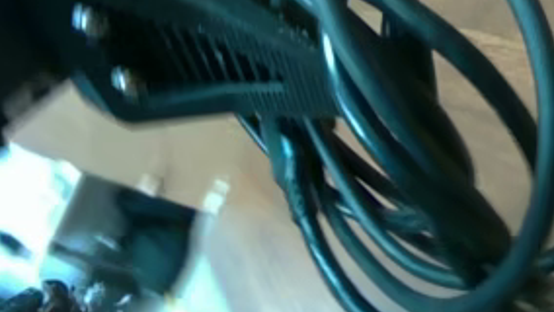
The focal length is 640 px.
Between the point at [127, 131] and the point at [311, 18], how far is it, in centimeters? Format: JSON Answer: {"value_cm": 95.4}
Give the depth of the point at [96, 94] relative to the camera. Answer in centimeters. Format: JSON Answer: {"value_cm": 17.4}
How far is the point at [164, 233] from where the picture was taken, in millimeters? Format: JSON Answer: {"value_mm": 4053}
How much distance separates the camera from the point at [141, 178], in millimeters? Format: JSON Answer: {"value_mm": 1081}
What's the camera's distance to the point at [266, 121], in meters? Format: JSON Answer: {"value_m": 0.160}
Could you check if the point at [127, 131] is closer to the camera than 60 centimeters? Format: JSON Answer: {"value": false}
